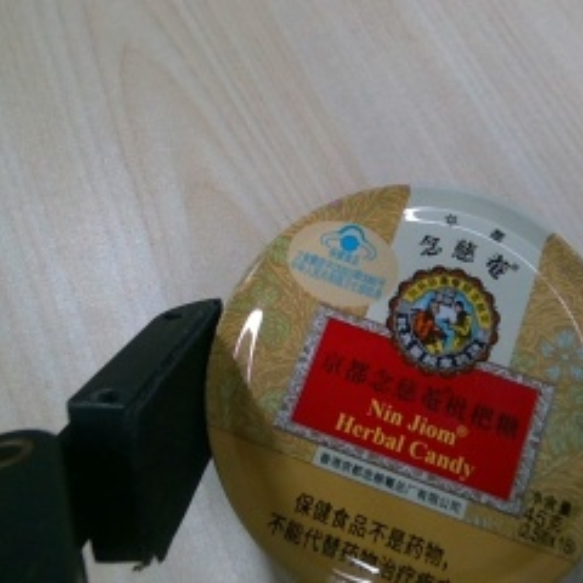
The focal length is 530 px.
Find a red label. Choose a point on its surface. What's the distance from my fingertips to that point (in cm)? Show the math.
Where the fingertips would meet: at (400, 322), depth ≈ 11.2 cm
Red label: at (448, 423), depth ≈ 7.1 cm
Ahead = object depth − fingertip depth = 7.1 − 11.2 = -4.1 cm
Right of the fingertips ≈ 0.3 cm
Down from the fingertips ≈ 1.1 cm
Straight-line distance = √(ahead² + right² + down²) = √((-4.1)² + 0.3² + 1.1²) = 4.3 cm
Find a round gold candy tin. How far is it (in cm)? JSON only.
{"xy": [421, 394], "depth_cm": 7.2}
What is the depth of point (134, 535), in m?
0.064
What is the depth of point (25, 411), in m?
0.115
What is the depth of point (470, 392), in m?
0.072
